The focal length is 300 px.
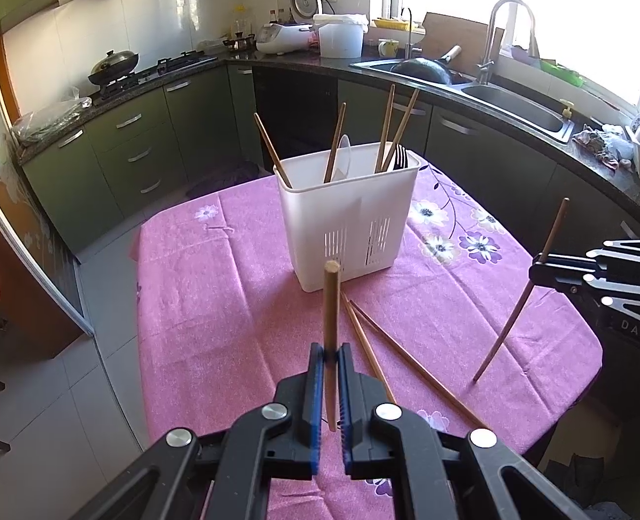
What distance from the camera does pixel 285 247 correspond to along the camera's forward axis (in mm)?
437

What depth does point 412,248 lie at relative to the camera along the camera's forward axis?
0.429 metres

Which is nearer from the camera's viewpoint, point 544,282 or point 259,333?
point 544,282

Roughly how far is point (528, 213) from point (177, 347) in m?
0.899

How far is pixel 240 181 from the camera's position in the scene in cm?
184.3

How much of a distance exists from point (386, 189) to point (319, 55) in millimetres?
1302

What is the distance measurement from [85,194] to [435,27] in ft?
6.413

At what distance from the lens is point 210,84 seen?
145.8 centimetres

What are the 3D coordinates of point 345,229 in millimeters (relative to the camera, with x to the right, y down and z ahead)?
(26, -32, 316)

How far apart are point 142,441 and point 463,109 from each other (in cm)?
151.5

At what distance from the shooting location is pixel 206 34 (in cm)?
162.4

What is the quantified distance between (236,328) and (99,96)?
1.844 m

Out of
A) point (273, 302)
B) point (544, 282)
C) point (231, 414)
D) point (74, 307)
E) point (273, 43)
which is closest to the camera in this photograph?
point (544, 282)

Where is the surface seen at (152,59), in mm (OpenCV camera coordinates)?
(-1135, -1371, 1488)

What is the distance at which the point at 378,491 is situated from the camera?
0.219 m

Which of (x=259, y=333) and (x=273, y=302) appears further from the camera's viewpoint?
(x=273, y=302)

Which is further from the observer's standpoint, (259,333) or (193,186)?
(193,186)

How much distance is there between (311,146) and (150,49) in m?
1.420

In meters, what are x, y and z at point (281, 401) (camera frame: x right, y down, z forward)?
(-0.012, 0.043, 0.084)

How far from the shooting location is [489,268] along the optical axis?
401 mm

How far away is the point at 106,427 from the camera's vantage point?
2.751 feet

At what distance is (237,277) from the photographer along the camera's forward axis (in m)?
0.403

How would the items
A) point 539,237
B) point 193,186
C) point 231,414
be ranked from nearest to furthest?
point 231,414 → point 539,237 → point 193,186
